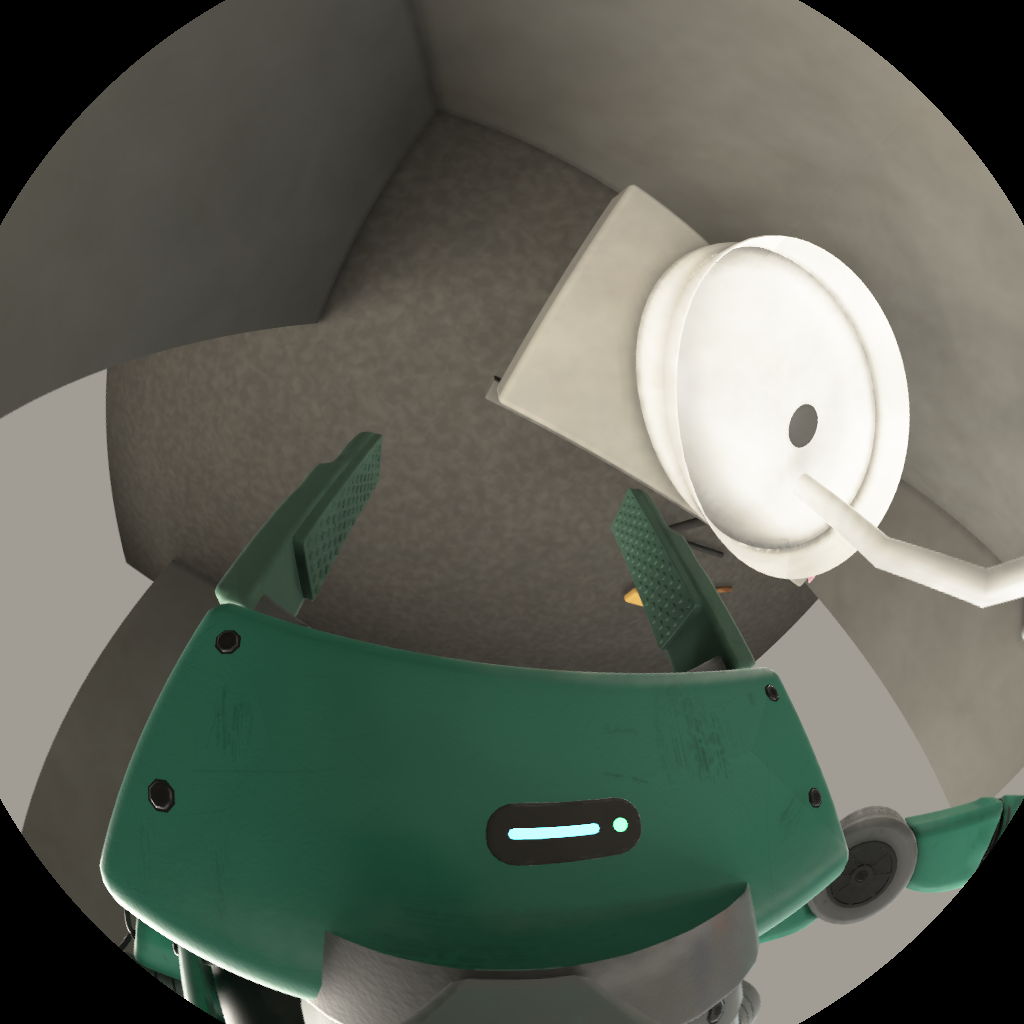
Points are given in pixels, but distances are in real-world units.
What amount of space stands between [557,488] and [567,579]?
0.499m

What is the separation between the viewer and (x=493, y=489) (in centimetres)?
139.5

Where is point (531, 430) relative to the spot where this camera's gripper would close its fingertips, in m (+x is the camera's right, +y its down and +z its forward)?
(0.075, -0.289, 1.135)

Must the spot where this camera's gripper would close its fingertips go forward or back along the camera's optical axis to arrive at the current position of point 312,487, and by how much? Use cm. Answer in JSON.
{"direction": "back", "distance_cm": 5.5}

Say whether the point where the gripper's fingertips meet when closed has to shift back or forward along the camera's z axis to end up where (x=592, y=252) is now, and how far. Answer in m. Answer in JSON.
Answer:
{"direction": "forward", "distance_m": 0.272}

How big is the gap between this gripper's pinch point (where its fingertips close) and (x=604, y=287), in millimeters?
466

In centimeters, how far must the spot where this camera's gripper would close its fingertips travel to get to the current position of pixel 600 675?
10.4

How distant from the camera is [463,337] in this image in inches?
42.87

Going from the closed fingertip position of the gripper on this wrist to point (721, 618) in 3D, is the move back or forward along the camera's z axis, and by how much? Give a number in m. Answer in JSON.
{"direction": "back", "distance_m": 0.060}

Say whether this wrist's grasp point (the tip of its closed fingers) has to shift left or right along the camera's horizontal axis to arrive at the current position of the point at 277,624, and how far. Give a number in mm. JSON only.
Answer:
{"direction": "left", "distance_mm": 31}

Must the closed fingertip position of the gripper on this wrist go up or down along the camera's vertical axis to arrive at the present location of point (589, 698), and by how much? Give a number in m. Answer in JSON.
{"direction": "down", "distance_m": 0.039}

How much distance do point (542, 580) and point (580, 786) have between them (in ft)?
5.441

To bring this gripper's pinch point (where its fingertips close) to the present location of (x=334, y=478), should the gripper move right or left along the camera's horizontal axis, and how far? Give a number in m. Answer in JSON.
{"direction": "left", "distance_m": 0.051}

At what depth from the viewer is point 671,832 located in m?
0.028

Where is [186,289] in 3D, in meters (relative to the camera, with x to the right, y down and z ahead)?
(-0.582, -0.398, 0.346)

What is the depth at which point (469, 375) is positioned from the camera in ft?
3.804

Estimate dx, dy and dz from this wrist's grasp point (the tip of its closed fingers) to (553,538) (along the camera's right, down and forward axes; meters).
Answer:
(0.184, 0.128, 1.392)

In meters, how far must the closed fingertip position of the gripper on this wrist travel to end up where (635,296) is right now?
0.486

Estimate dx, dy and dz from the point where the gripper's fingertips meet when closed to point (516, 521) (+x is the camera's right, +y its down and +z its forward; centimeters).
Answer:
(2.2, 5.2, 133.3)

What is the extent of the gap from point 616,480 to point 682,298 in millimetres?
1072
